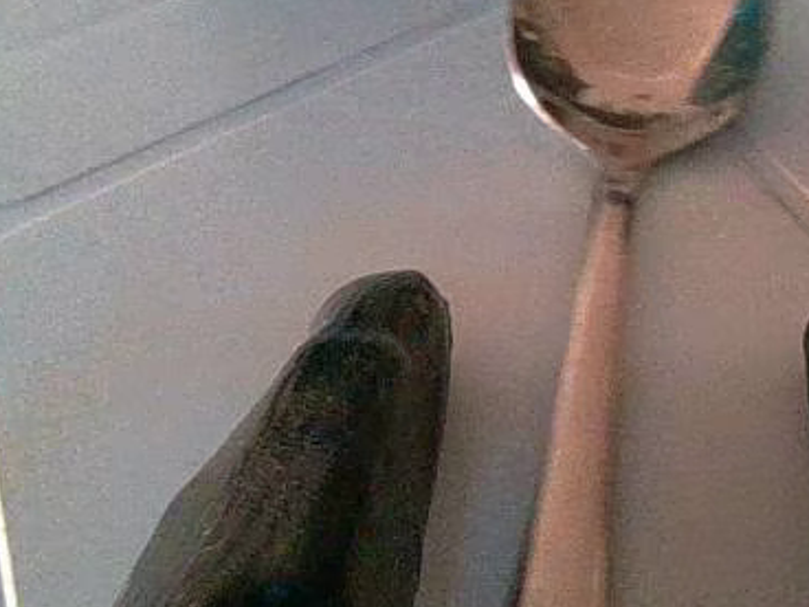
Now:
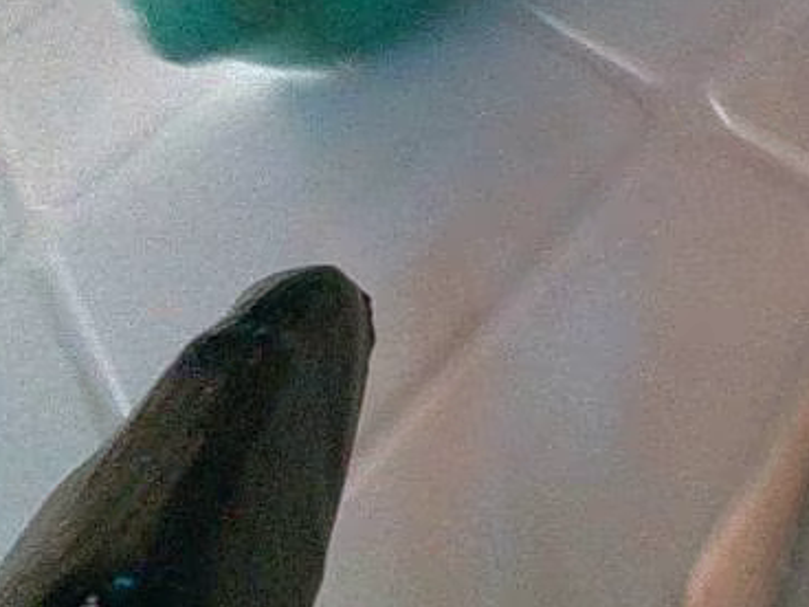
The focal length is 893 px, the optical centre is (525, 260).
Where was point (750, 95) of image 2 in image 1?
out of view
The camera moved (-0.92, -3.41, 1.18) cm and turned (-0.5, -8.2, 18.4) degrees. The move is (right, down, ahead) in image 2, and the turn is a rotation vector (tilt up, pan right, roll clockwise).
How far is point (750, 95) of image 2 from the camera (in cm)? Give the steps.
In image 1: out of view, so can't triangulate
Depth by eye ≈ 14.3 cm
